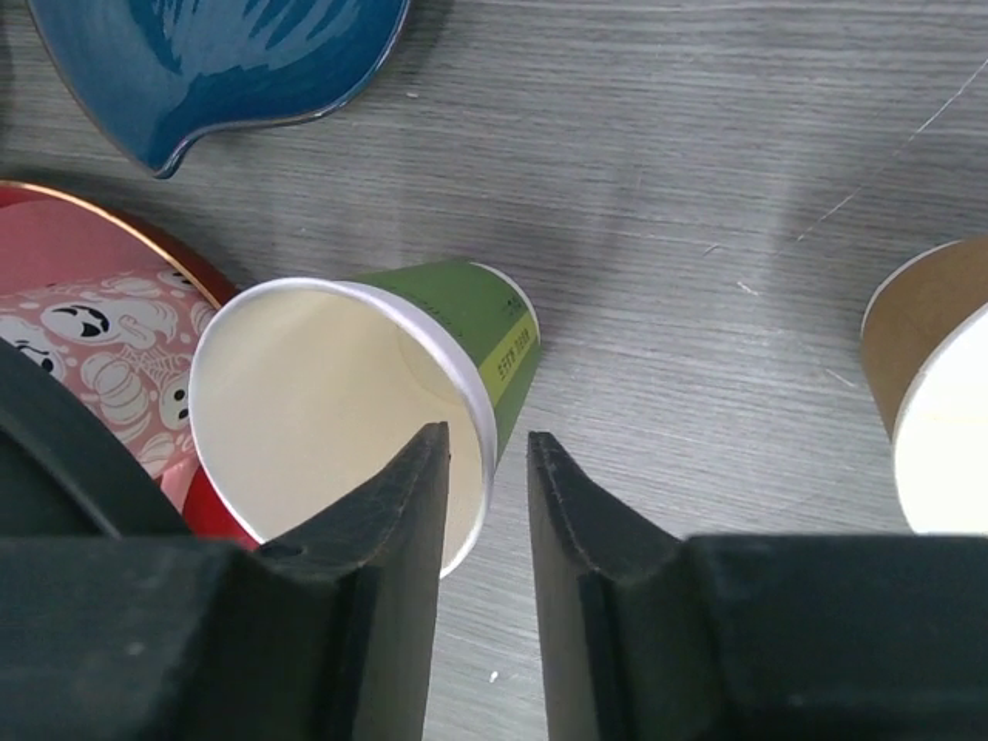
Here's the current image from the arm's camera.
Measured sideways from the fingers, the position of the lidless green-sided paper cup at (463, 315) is 0.6 cm left.
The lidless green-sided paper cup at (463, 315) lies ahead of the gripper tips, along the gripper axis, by 3.7 cm.
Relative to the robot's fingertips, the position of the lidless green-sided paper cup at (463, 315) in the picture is higher.
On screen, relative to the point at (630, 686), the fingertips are higher.
